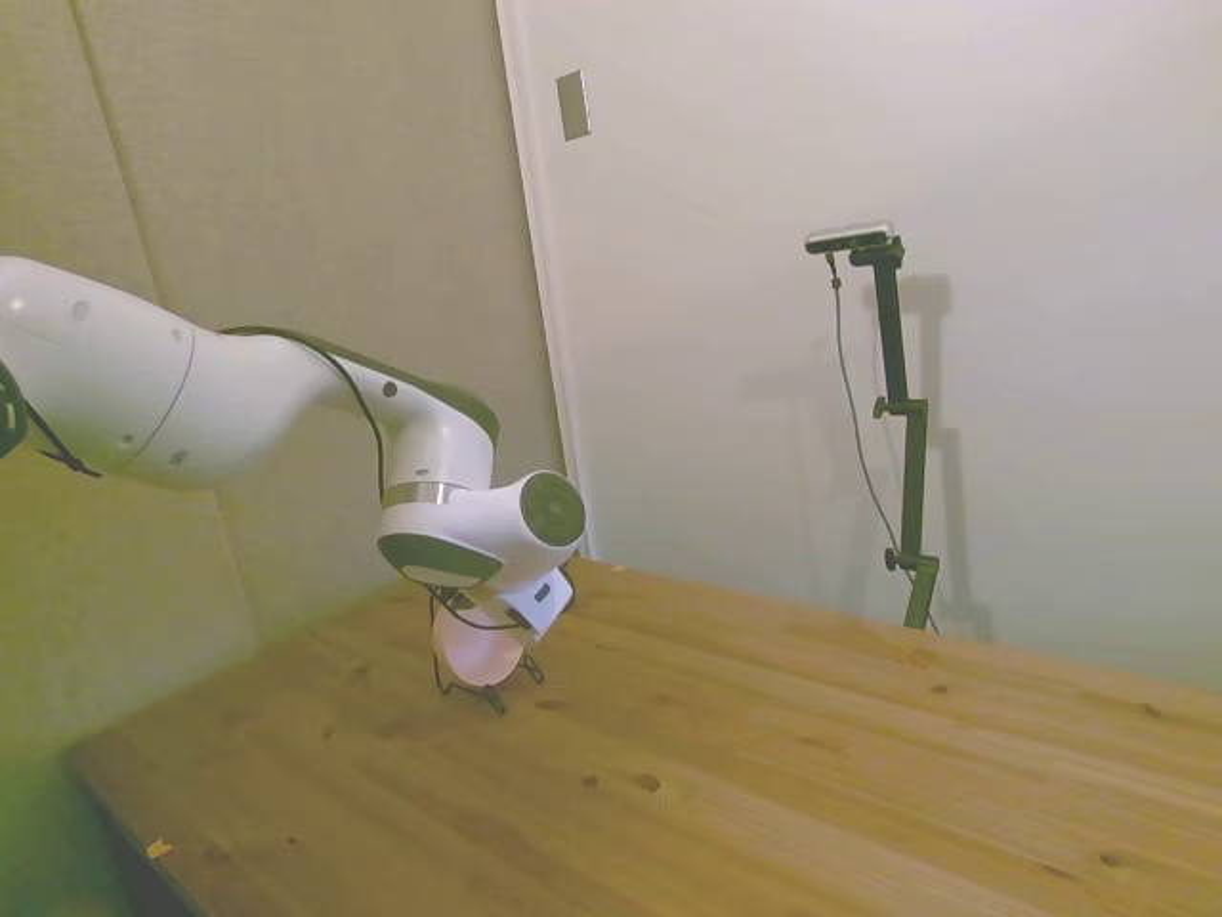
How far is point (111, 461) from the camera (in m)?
0.459
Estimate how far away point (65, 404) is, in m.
0.420
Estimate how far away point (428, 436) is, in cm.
66.8
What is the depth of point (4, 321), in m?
0.398
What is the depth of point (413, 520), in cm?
63.2
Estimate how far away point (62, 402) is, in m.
0.419
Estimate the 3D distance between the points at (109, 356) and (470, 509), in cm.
28.8
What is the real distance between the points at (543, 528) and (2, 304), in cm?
38.5
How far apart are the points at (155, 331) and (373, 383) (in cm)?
18.6
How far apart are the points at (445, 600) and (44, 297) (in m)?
0.572
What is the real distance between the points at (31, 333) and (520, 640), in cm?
55.3
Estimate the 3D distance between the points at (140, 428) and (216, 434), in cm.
4.2
